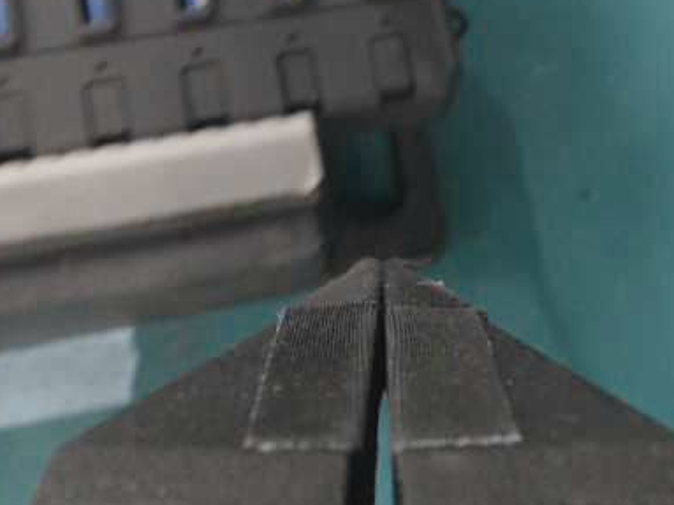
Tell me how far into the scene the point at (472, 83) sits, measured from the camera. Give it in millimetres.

306 millimetres

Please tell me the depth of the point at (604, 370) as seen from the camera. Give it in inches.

11.4 inches

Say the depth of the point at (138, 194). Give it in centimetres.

24.1 centimetres

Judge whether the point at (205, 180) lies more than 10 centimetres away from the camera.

yep

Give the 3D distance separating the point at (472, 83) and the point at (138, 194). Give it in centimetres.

10.7 centimetres

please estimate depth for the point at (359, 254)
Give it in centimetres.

28.5 centimetres

